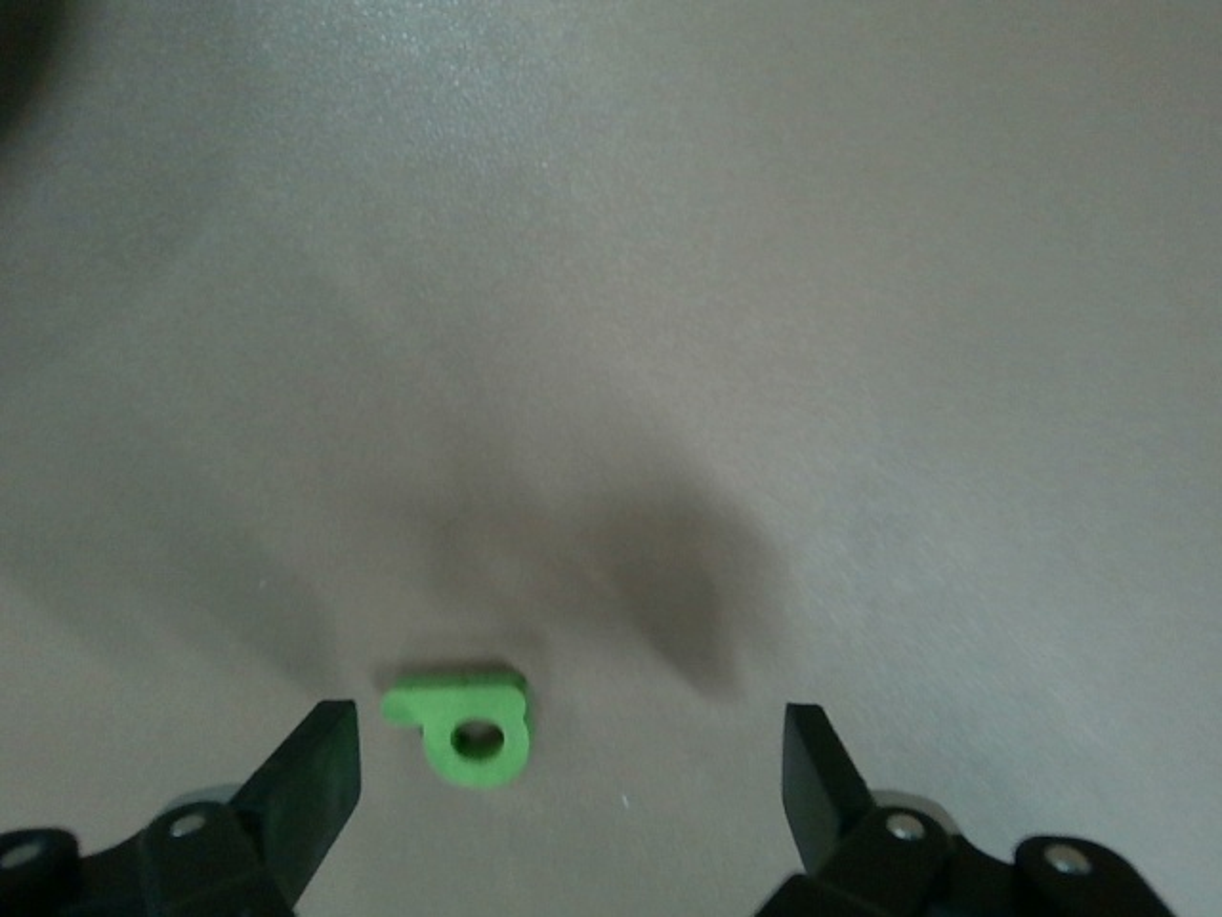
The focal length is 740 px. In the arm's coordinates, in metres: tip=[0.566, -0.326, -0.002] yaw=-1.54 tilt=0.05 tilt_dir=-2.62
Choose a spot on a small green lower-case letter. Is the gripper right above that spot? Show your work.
Small green lower-case letter: at (461, 723)
Where the gripper would land: (571, 735)
Gap right in the image ≈ -0.024 m
Gap up in the image ≈ 0.006 m
Image right, in the arm's axes = (cos(yaw), sin(yaw)) = (cos(-1.54), sin(-1.54)) = (0.031, -1.000)
Image up, in the arm's axes = (-sin(yaw), cos(yaw)) = (1.000, 0.031)
Move = gap right × image right + gap up × image up = -0.024 × (0.031, -1.000) + 0.006 × (1.000, 0.031) = (0.005, 0.024) m
Target = tip + move = (0.566, -0.326) + (0.005, 0.024) = (0.571, -0.302) m
Length of the move = √(0.005² + 0.024²) = 0.025 m
Lined up (within 0.02 m)? 0.025 ≥ 0.02, so no
